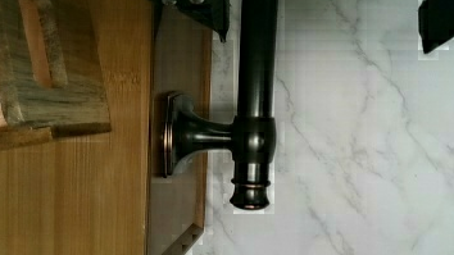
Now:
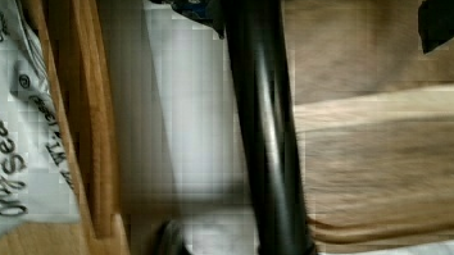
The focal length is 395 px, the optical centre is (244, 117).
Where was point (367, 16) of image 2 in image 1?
out of view
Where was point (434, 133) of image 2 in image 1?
out of view
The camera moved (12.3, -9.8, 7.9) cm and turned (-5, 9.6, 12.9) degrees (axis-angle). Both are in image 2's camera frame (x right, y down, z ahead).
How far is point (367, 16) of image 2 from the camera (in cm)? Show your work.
Same point in image 1: out of view, so can't triangulate
Estimated depth ≈ 20.6 cm
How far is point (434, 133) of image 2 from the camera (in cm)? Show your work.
Same point in image 1: out of view, so can't triangulate
Estimated depth ≈ 21.6 cm
